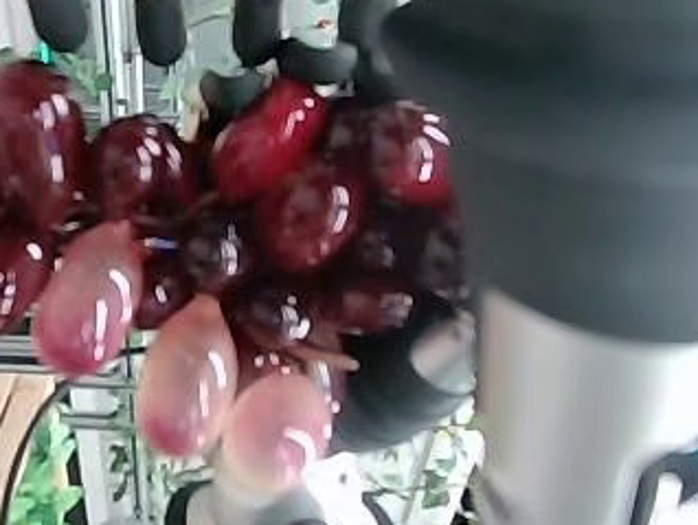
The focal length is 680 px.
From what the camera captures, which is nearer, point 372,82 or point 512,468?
point 512,468

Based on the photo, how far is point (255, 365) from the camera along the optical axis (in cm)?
16.8

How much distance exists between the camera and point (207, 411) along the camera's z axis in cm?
15.1

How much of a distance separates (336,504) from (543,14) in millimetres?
263

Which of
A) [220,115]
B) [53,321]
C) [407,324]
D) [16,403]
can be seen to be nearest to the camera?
[53,321]

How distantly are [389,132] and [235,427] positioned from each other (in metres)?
0.078

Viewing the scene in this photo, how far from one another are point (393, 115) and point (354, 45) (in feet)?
0.171

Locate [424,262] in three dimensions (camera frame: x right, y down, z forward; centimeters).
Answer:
(1.8, 0.0, 17.2)

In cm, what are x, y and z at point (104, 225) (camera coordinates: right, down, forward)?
(-5.5, -0.8, 14.9)

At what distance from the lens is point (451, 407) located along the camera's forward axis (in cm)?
23.4

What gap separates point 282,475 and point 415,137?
0.084 m

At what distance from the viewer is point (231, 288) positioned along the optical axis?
0.161 meters

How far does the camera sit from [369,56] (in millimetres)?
195

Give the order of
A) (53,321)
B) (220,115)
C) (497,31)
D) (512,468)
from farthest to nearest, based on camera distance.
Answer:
1. (220,115)
2. (53,321)
3. (512,468)
4. (497,31)

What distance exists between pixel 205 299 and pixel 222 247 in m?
0.014

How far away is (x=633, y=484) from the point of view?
0.341ft

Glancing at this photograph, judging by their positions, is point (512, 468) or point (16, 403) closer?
point (512, 468)

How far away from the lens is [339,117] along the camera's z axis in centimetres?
16.7

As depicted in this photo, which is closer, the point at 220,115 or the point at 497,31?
the point at 497,31

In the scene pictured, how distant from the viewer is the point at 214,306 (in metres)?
0.161

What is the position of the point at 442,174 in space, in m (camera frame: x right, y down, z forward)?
(0.020, -0.020, 0.160)

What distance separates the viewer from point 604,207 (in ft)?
0.239
